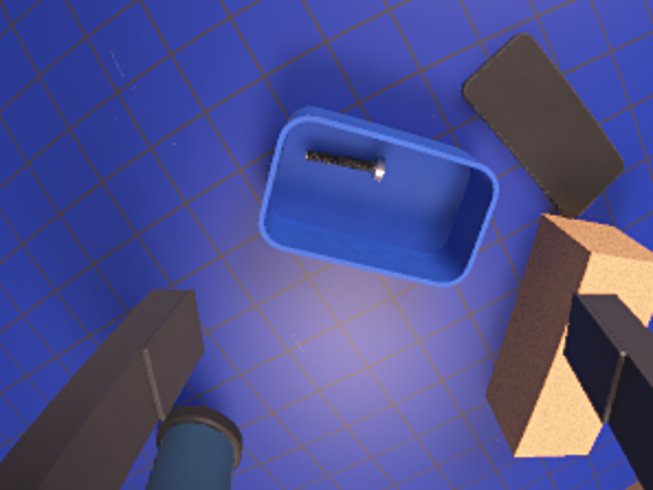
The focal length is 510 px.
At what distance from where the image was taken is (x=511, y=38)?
36.4 centimetres

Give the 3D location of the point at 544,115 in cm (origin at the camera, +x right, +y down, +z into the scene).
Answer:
(17.4, -10.6, 38.0)

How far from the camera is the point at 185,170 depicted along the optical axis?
401 mm

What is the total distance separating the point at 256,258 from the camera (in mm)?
429

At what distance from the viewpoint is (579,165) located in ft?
1.30

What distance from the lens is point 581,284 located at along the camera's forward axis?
0.34 meters

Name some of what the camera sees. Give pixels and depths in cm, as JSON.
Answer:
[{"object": "bin", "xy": [377, 216], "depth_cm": 41.5}, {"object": "bolt", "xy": [350, 163], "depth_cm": 38.5}, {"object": "box", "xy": [537, 330], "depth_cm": 39.7}, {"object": "phone", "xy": [544, 124], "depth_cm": 38.3}]

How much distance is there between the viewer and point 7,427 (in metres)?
0.50

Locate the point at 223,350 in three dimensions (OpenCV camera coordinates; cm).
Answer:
(-9.6, 9.6, 46.1)

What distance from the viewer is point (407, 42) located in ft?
1.21

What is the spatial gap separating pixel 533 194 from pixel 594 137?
0.07m

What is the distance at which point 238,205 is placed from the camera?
41.3 centimetres
